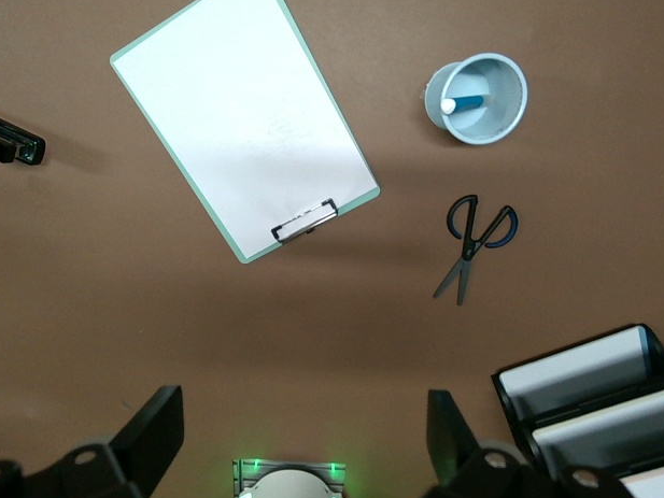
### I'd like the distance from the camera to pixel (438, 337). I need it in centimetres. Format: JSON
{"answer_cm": 63}

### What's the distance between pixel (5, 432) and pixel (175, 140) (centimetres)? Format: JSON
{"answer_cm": 60}

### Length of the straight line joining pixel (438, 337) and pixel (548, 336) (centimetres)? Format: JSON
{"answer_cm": 17}

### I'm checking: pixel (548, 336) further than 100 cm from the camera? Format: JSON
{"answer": false}

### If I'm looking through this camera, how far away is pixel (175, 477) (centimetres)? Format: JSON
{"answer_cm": 73}

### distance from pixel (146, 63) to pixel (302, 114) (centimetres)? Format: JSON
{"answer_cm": 20}

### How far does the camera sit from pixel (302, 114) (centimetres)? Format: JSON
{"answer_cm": 53}

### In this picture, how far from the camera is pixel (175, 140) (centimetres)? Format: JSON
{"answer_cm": 54}

